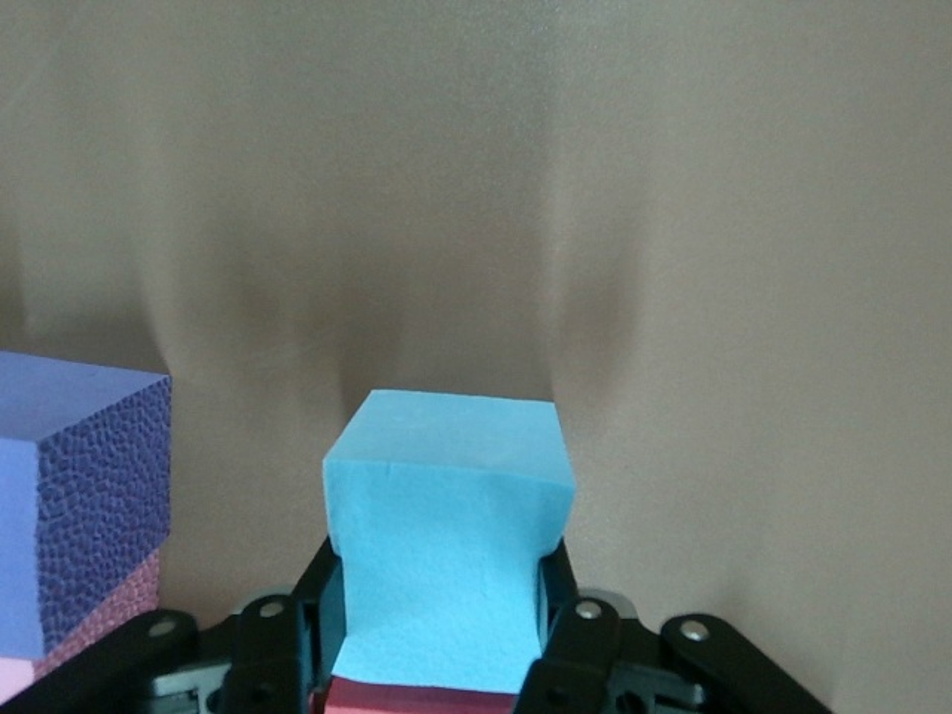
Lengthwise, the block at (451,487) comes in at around 0.08 meters.
